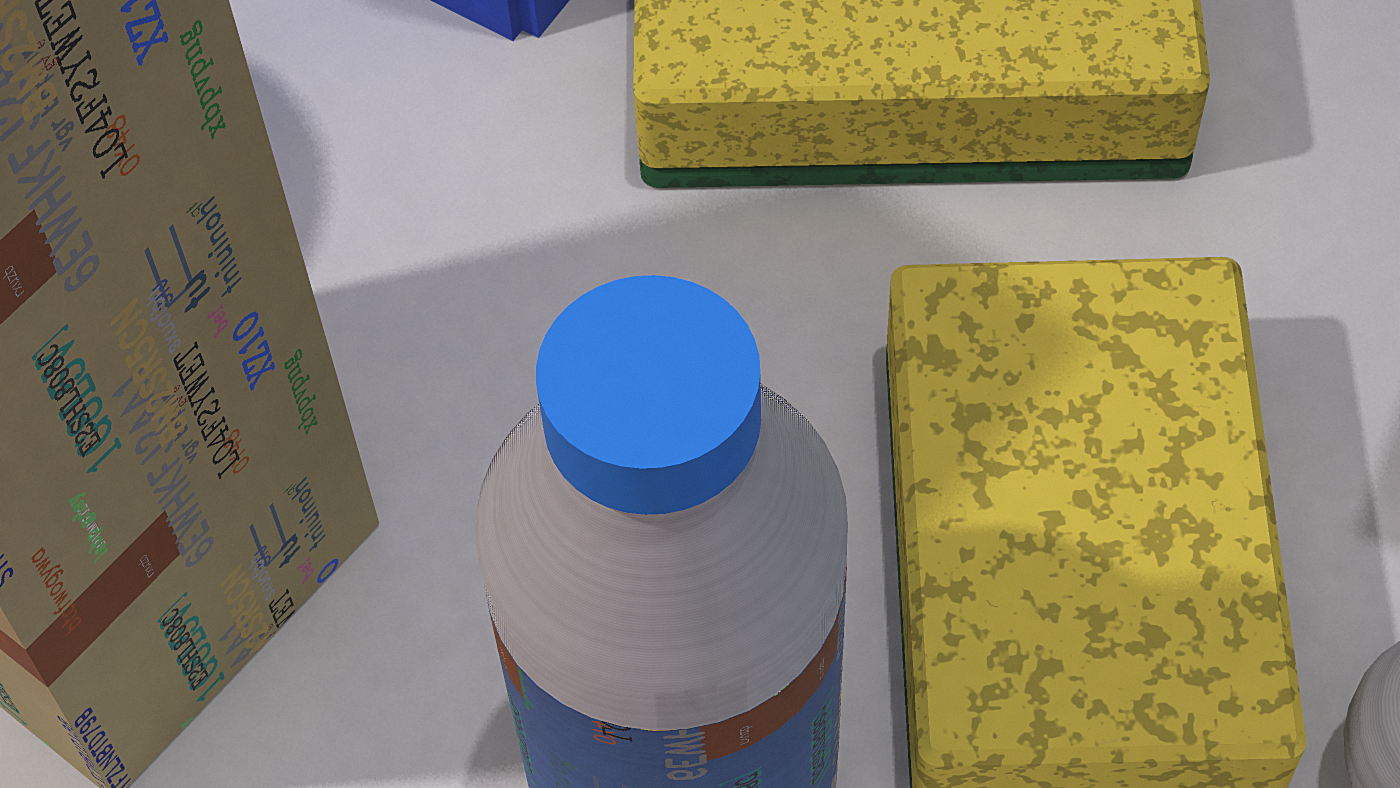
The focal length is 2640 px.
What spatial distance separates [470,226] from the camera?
535 mm

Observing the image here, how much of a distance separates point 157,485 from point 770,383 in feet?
0.449

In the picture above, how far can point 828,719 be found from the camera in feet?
1.392

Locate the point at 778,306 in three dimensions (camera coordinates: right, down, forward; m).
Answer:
(0.016, -0.017, 0.524)

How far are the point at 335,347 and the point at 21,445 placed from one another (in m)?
0.141

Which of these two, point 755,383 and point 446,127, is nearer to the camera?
point 755,383

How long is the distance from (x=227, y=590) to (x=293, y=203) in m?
0.105

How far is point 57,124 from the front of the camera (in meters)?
0.349

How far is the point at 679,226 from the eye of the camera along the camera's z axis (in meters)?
0.534

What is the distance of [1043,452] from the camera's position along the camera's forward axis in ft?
1.542

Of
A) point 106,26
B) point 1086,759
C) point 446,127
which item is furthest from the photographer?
point 446,127

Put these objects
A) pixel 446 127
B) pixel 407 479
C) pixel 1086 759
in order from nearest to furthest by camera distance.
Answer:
pixel 1086 759, pixel 407 479, pixel 446 127

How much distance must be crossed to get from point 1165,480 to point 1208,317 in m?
0.035

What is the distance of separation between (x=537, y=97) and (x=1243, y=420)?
0.548 ft

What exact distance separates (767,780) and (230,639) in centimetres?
11.4

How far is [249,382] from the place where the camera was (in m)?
0.430

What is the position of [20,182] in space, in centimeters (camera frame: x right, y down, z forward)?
(-9.0, -2.8, 34.9)

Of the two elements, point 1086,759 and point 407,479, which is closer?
point 1086,759

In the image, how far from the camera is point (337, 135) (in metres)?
0.548

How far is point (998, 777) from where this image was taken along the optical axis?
0.447 m

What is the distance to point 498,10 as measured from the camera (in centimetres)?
55.2

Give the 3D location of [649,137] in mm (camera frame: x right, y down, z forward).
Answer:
(-10, -51, 523)

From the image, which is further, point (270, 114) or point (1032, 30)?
point (270, 114)
